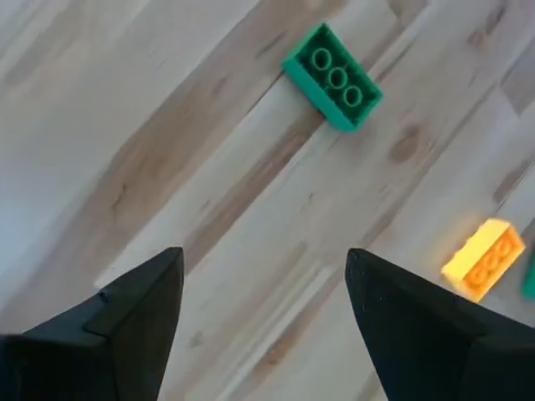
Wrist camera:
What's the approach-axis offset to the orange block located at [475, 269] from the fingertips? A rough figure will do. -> 16 centimetres forward.
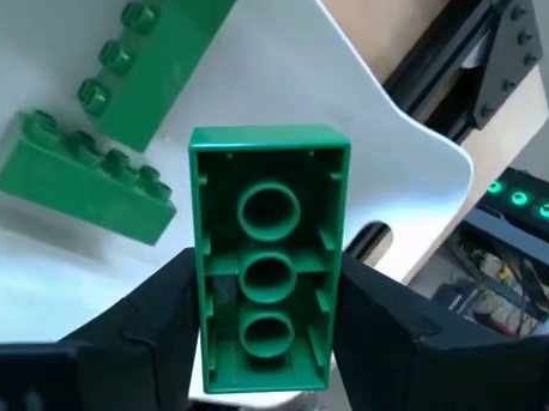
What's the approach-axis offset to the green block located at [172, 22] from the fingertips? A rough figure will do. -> 4 centimetres forward.
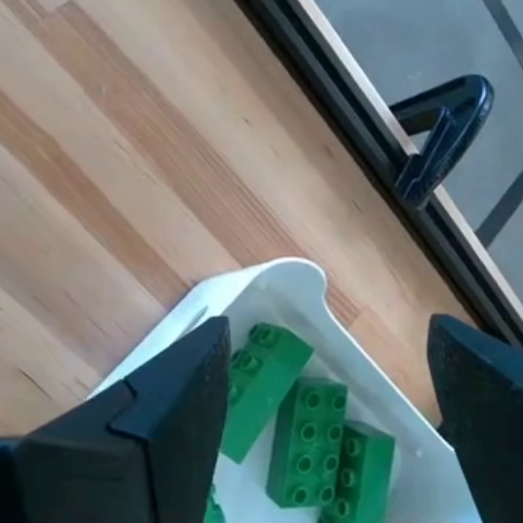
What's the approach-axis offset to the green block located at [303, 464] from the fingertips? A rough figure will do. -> 10 centimetres forward.
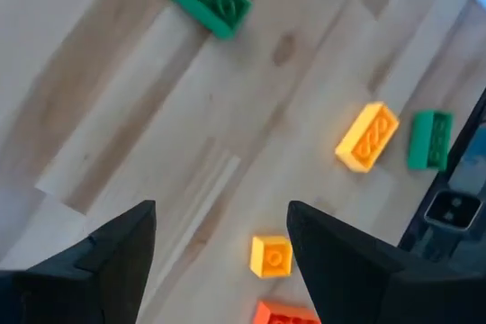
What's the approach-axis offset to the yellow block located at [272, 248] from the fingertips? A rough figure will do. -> 13 centimetres forward.
